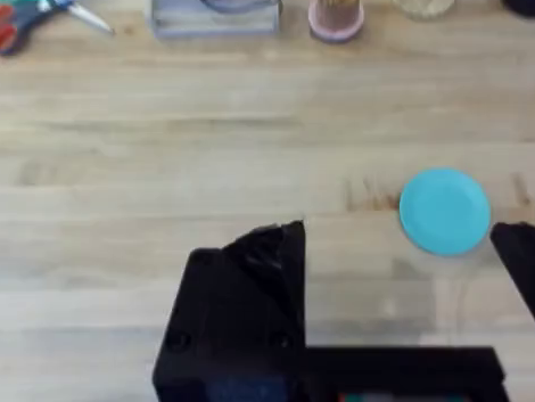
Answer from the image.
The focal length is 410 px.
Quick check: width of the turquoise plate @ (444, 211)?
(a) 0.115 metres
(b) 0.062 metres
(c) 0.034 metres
a
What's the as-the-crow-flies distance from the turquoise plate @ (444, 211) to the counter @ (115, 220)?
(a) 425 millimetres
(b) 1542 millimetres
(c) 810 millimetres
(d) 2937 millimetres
a
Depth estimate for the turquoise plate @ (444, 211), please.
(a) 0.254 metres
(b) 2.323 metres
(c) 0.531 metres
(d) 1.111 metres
c
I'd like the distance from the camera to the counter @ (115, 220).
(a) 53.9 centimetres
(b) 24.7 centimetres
a
